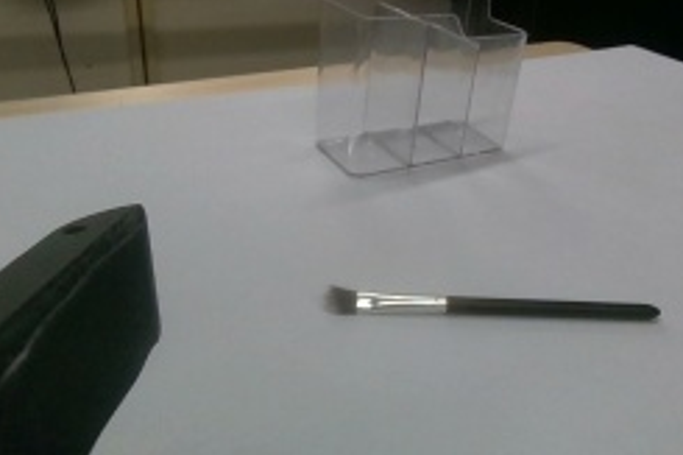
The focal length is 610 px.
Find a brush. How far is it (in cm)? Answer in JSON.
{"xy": [347, 302], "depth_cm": 27.7}
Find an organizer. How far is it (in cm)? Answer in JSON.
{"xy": [422, 57], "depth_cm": 35.9}
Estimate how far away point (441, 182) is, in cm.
38.9
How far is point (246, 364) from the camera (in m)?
0.239
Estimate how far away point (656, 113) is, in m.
0.541
